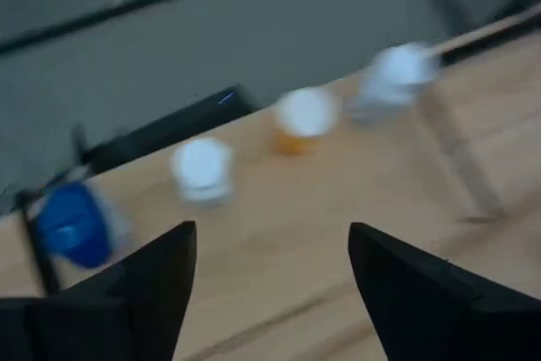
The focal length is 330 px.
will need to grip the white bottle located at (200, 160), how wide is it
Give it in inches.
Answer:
1.7 inches, roughly.
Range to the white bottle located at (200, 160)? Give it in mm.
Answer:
Close to 249 millimetres.
